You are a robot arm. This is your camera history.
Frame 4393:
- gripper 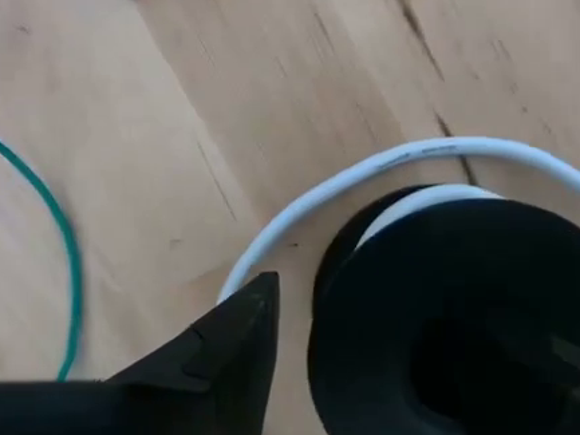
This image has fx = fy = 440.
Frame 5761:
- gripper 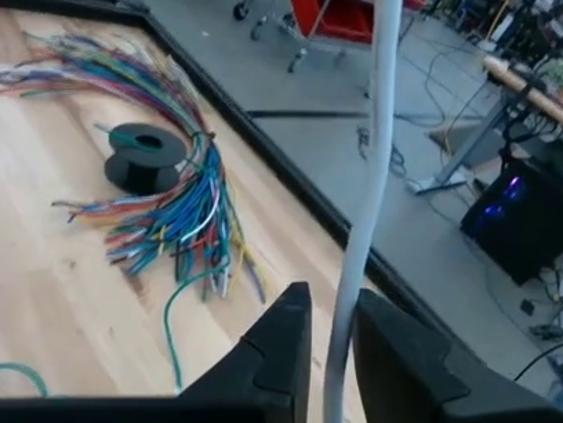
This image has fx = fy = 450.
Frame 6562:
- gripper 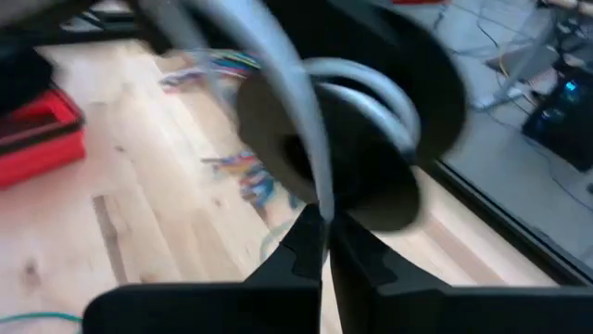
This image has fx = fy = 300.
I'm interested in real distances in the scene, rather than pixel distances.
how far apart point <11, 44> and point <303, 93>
Roughly 89 millimeters in a straight line.
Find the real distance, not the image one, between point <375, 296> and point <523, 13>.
Straight line: 5039 millimeters.
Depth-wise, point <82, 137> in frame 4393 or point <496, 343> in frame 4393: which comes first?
Point <496, 343> in frame 4393, by the look of it.
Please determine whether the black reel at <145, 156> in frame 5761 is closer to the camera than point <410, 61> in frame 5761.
yep
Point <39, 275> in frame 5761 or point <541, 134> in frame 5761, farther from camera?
Point <541, 134> in frame 5761 sits farther back.
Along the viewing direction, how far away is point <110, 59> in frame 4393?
113 millimeters, roughly.
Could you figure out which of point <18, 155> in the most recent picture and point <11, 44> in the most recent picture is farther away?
Point <18, 155> in the most recent picture is the farther one.
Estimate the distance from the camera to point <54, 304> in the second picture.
It's roughly 288 millimeters from the lens.
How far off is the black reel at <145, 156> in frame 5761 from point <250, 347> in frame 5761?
Somewhere around 340 millimeters.
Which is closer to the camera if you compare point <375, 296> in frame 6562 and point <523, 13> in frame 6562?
point <375, 296> in frame 6562
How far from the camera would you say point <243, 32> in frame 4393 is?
109 millimeters, roughly.
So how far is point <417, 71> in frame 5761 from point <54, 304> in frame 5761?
4451 millimeters
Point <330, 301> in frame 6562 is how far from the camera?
I'd estimate 252 millimeters.
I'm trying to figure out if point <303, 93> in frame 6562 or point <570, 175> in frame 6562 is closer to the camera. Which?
Point <303, 93> in frame 6562 is closest.
